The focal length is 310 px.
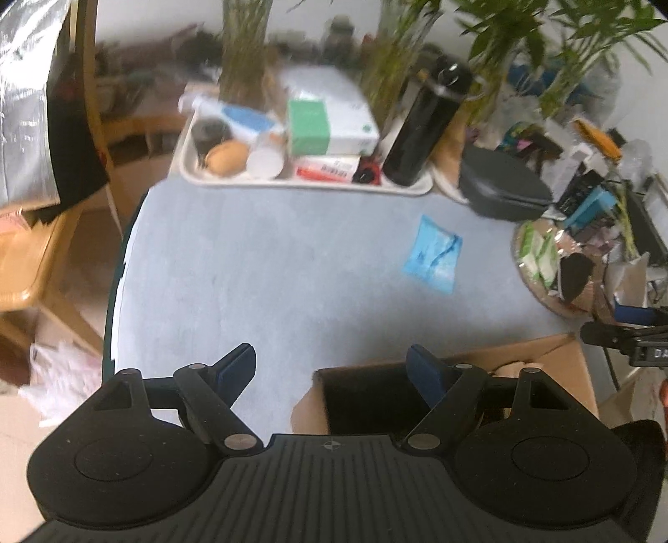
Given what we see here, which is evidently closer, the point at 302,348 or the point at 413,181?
the point at 302,348

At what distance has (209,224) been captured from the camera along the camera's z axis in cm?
38.7

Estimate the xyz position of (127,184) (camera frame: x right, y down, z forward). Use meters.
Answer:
(-0.566, -0.260, 0.693)

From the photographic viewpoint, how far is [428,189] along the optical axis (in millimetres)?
501

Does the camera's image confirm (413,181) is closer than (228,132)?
No

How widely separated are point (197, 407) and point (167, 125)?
0.790m

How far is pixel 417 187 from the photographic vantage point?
50.8 cm

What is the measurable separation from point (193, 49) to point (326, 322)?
28.82 inches

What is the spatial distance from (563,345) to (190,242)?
0.450 meters

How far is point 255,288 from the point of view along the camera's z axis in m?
0.359

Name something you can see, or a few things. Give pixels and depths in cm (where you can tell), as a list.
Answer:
- wooden chair (25, 259)
- cardboard box (555, 368): 24.6 cm

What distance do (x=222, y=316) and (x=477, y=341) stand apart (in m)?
0.338

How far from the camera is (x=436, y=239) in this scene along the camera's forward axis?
45.0cm

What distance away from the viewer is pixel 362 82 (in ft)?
1.585

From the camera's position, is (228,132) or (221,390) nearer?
(221,390)

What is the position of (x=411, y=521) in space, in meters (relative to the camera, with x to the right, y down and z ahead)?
(0.013, 0.040, 0.038)

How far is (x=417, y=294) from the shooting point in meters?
0.408

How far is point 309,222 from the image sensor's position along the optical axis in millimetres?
424
